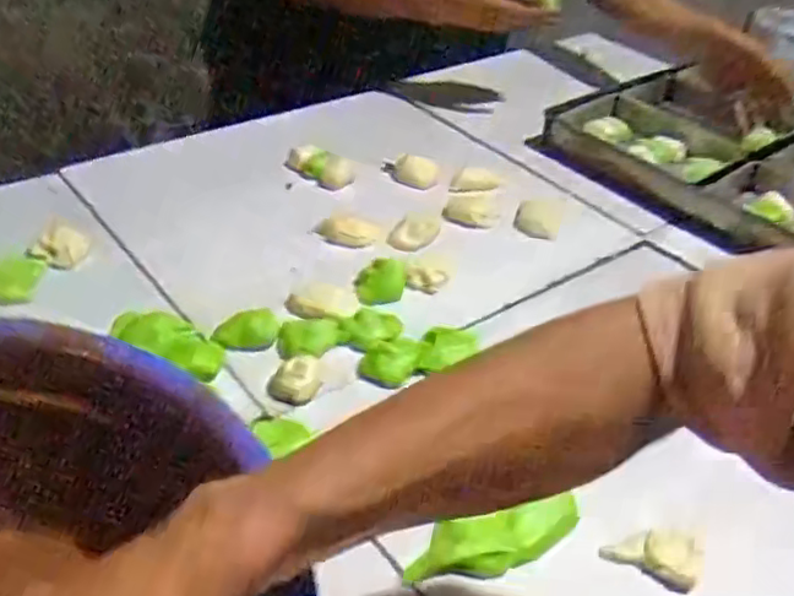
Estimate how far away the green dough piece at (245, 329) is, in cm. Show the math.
Edge pixels: (214, 329), (279, 329)
Physical span ≈ 5.7 cm
Apparent span = 279 - 214 = 65 px
Focal length ≈ 750 px
Distance from the camera = focal length * physical span / apparent span = 750 * 5.7 / 65 = 65.8 cm
